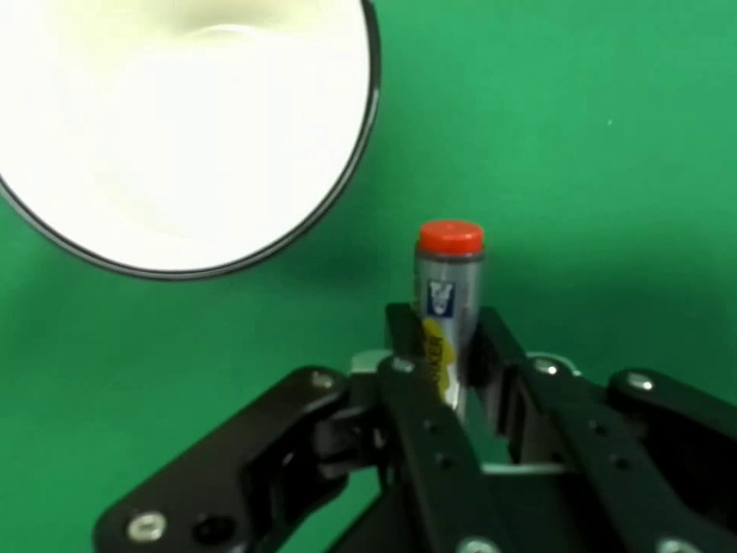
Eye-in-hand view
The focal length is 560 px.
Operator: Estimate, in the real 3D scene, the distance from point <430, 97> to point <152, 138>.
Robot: 10.2 cm
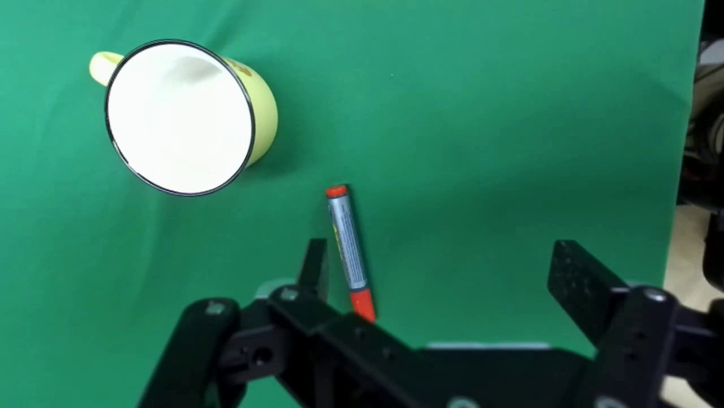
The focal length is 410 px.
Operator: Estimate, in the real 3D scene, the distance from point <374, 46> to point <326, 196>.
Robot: 12.4 cm
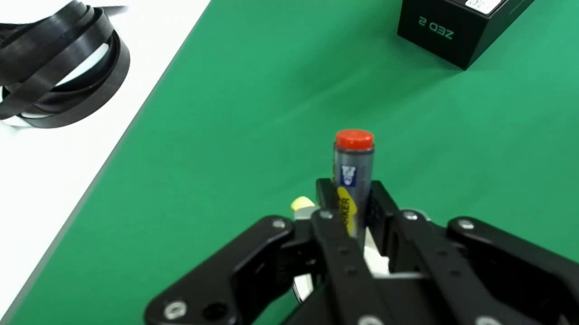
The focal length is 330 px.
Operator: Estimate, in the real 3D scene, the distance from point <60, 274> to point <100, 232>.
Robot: 5.9 cm
